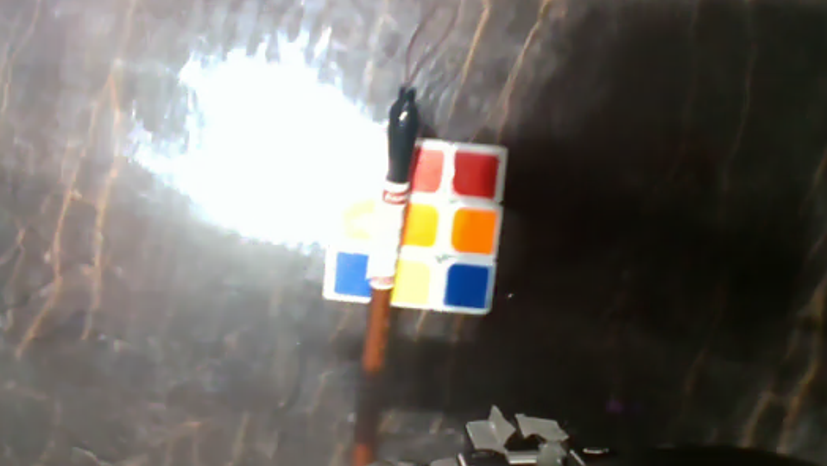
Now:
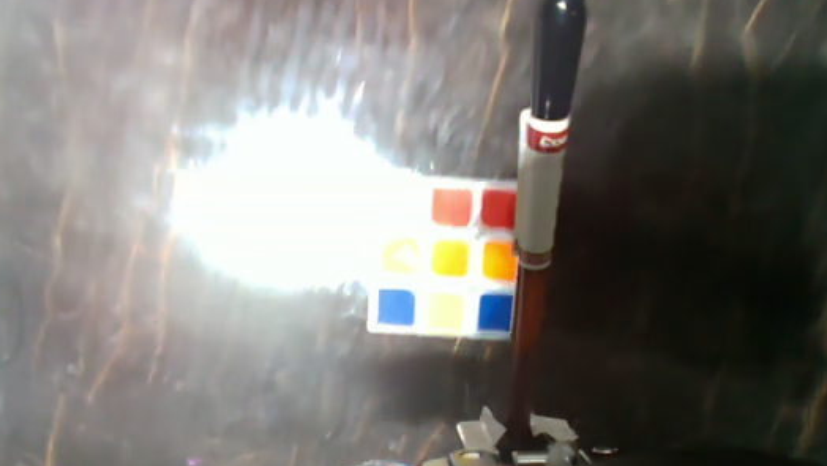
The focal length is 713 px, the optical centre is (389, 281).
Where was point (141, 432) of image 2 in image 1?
[75, 393]
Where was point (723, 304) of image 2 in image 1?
[705, 283]
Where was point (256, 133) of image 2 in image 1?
[209, 71]
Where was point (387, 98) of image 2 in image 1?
[357, 40]
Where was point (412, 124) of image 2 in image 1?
[382, 76]
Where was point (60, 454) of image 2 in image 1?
out of view
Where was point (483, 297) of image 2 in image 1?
[452, 269]
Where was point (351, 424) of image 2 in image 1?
[304, 393]
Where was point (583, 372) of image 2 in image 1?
[553, 348]
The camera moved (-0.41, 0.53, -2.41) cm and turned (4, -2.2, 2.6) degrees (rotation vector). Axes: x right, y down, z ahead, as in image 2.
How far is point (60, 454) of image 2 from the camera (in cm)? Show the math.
Same point in image 1: out of view, so can't triangulate
Depth by eye ~ 32.3 cm
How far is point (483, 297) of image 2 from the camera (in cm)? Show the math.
Same point in image 1: (452, 269)
Lens distortion: small
Corrected for the turn = (452, 269) rotated by (-4, 2.2, -2.6) degrees = (480, 315)
Parallax in y = 315 - 297 = 18 px
Pixels from centre = 315 - 281 = 34 px
Depth = (focal length * move down - pixels from centre * move ahead) / parallax = (713 * 0.53 - 34 * (-2.41)) / 18 = (377.89 - (-81.94)) / 18 = 459.83 / 18 = 25.5 cm
